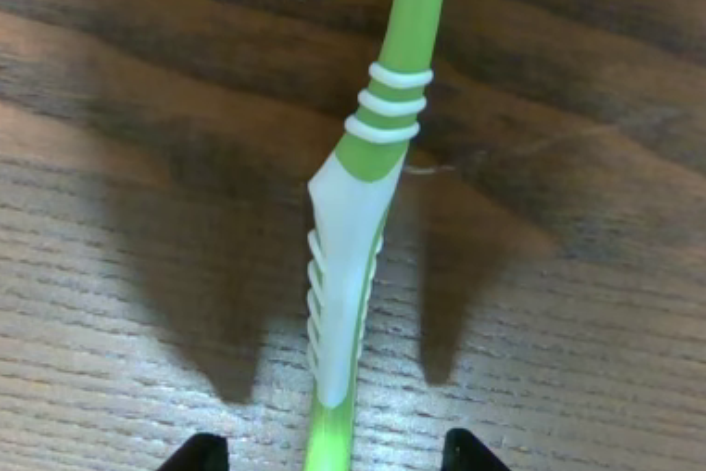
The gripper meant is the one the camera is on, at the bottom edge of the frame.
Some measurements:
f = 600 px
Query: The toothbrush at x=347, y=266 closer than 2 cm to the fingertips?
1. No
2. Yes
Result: 1
